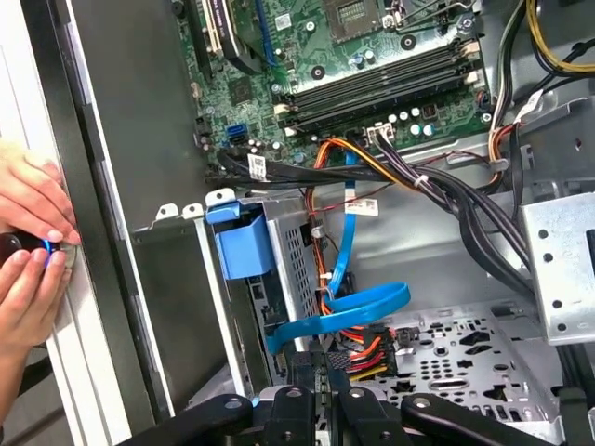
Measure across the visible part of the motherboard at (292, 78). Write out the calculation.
Physical size ~ 24.5 cm
Edge pixels: (190, 87), (482, 64)
Size in pixels = sqrt((482 - 190)**2 + (87 - 64)**2) = 293 px
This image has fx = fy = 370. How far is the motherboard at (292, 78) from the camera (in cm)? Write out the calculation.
Depth = focal length * physical size / size in pixels = 370 * 24.5 / 293 = 30.9 cm
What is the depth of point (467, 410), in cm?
10.2
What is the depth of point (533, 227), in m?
0.151
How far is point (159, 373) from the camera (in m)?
0.207
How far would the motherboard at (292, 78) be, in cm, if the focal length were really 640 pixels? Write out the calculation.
Depth = focal length * physical size / size in pixels = 640 * 24.5 / 293 = 53.5 cm
